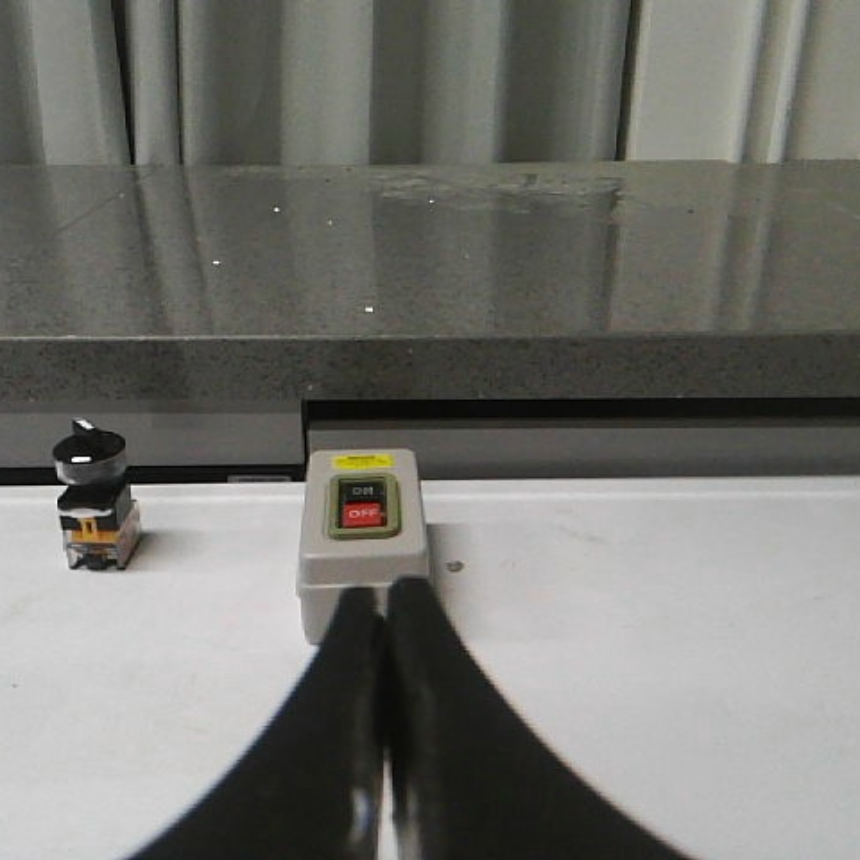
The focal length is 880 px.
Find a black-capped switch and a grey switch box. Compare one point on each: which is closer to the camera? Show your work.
Black-capped switch: pixel (94, 497), depth ≈ 44.6 cm
Grey switch box: pixel (362, 540), depth ≈ 40.0 cm
Comparison: 40.0 < 44.6
Closer to the camera: grey switch box
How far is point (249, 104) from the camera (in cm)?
107.8
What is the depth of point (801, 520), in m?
0.512
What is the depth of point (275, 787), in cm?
7.0
